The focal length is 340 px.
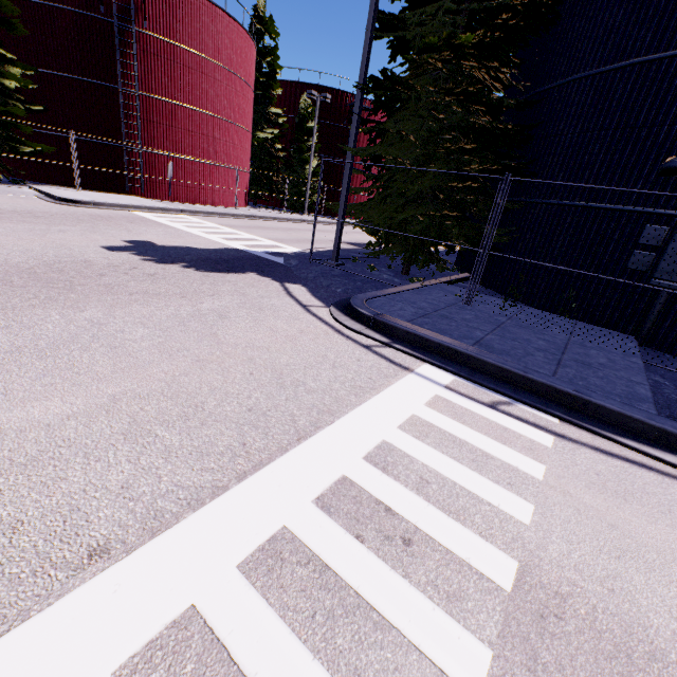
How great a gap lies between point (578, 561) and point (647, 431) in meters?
2.73

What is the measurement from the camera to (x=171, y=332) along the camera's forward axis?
197 inches

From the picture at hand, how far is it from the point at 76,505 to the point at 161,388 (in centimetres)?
151

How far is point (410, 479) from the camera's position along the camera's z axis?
3.04 meters

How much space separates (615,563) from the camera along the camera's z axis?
2.58m

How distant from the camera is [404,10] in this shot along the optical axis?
980 centimetres

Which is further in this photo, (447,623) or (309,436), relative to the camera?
(309,436)

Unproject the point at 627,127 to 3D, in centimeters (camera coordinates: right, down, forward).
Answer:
(685, -500, 802)

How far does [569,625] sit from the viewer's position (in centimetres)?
211

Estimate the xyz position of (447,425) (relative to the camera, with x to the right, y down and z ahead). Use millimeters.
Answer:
(1270, 1012, 3926)

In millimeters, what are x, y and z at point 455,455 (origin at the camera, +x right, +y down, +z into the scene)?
(1193, 1193, 3455)

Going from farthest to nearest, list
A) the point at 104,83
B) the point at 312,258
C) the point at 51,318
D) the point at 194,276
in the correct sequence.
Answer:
the point at 104,83, the point at 312,258, the point at 194,276, the point at 51,318

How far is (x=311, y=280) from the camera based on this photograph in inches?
367

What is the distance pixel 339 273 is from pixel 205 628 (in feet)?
30.4

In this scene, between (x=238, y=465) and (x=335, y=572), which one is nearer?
(x=335, y=572)

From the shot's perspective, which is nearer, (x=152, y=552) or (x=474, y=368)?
(x=152, y=552)

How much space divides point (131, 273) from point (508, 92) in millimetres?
14306

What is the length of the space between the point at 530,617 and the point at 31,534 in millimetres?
3155

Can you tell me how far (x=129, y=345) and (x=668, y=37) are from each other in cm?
1225

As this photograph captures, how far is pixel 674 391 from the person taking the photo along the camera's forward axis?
5.73 meters

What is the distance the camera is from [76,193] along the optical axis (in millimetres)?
18016

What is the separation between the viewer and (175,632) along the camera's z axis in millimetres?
1771

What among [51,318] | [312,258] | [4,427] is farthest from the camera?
[312,258]
